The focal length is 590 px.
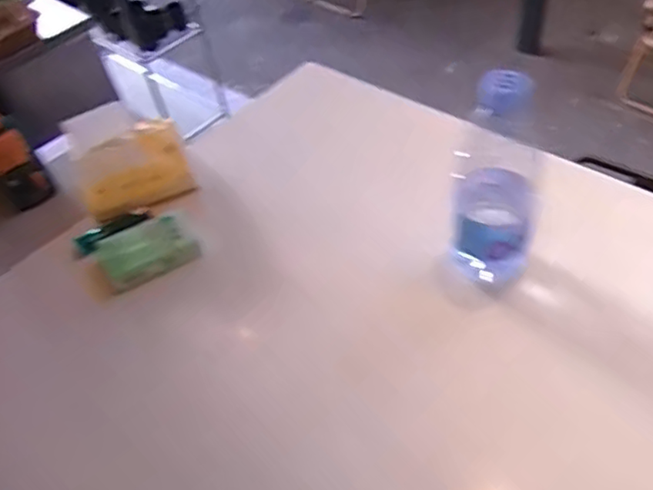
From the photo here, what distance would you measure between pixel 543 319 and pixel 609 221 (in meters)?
0.10

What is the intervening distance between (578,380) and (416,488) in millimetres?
173

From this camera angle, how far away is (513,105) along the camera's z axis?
2.61m

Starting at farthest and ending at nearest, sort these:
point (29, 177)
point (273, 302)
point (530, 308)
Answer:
point (29, 177)
point (273, 302)
point (530, 308)

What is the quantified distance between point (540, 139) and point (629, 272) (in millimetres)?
2411

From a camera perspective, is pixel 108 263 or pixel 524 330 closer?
pixel 524 330

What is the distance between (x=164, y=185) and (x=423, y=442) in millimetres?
374

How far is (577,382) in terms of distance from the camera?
1.687 feet

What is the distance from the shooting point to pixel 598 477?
1.643ft

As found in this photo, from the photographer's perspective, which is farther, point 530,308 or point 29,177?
point 29,177

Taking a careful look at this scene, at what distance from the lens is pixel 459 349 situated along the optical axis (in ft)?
1.70

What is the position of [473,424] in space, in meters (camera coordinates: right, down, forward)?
(0.131, 0.160, 0.519)

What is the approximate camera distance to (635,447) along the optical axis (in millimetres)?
498

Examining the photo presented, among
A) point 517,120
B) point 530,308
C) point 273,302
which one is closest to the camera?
point 530,308

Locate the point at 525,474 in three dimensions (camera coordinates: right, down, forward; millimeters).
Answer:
(177, 203, 513)

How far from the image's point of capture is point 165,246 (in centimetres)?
58.6

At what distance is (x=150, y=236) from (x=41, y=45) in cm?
152.0

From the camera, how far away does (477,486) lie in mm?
515

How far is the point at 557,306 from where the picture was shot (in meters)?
0.51

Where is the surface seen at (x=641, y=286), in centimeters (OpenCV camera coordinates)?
(27.6, 3.7, 50.1)

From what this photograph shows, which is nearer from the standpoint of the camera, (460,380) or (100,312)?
(460,380)

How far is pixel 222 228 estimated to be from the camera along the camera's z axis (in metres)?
0.61

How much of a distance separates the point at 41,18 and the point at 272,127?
1.35 metres
